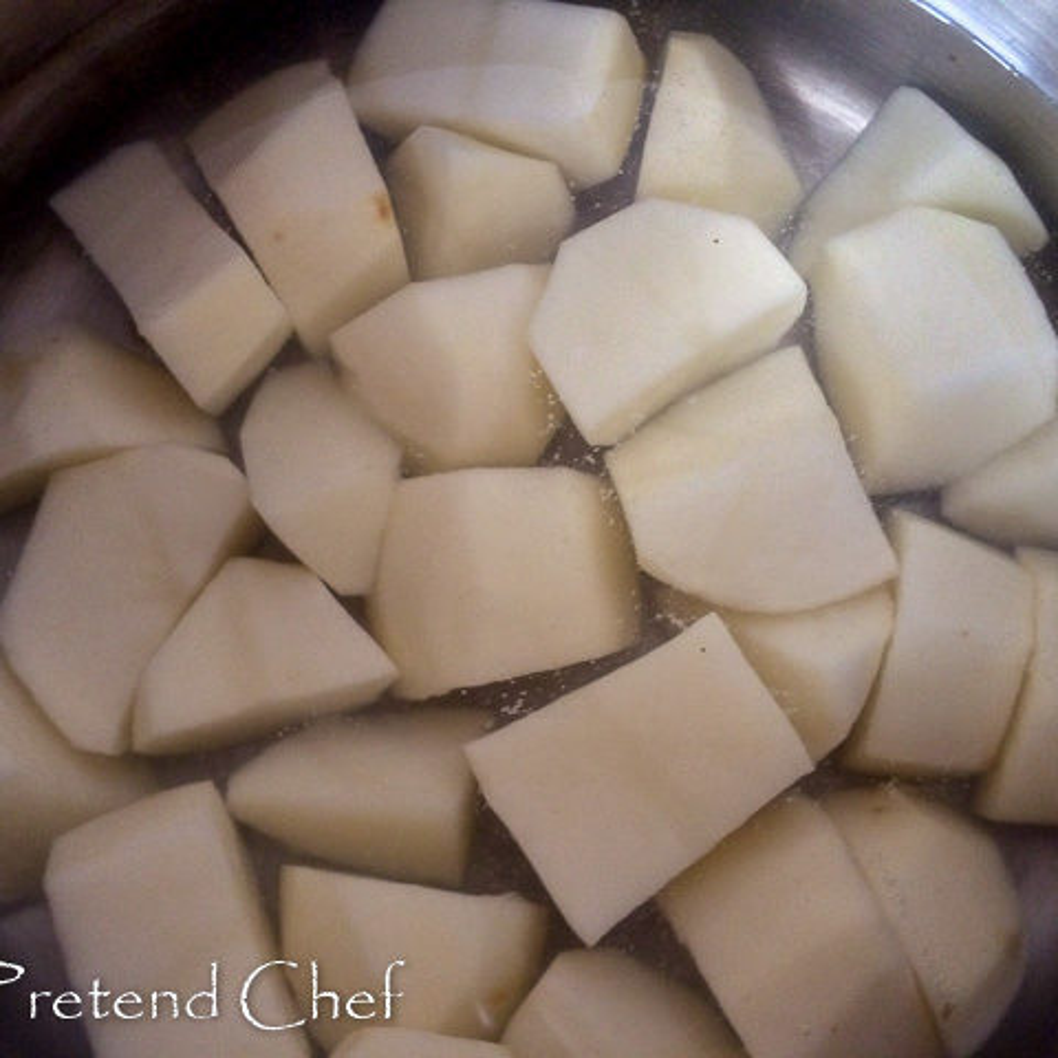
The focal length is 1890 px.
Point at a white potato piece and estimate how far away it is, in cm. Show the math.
Position in the image: (640, 772)
Edge pixels: (521, 847), (763, 688)
Size in the image = √((763 - 521)² + (847 - 688)²) = 290 px
True size ≈ 4.0 cm
Depth = focal length · true size / size in the image = 1890 · 4.0 / 290 = 26.1 cm
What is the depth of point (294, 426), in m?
0.284
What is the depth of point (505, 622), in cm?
26.9
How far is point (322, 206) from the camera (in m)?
0.286
